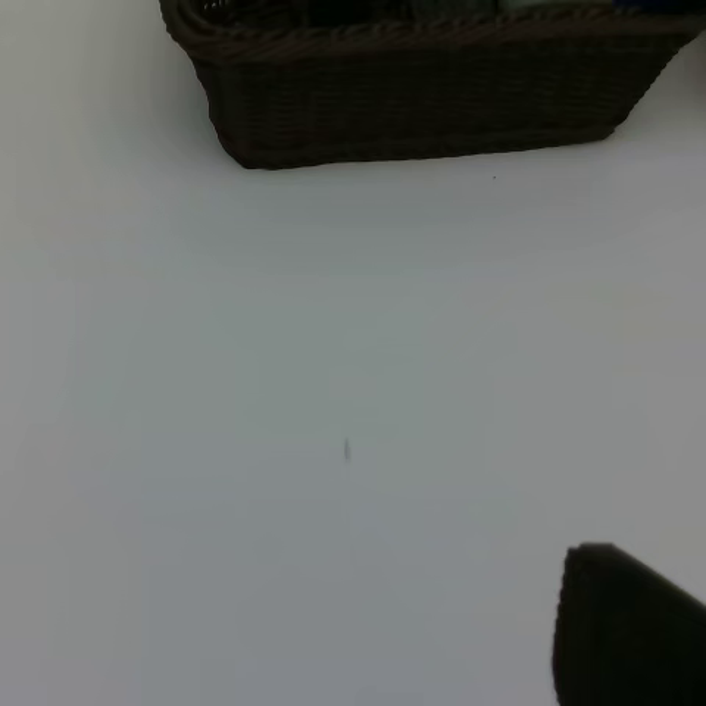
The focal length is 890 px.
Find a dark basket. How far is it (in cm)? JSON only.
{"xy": [390, 87], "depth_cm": 46.7}
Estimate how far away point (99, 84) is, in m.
0.567
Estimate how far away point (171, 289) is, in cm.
47.6
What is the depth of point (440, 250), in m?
0.492
